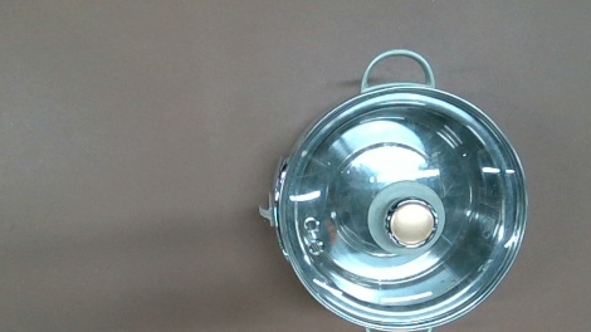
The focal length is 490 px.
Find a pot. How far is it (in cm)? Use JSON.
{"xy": [395, 210], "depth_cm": 42.6}
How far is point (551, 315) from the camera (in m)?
0.621
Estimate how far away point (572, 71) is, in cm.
57.1
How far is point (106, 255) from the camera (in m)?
0.625
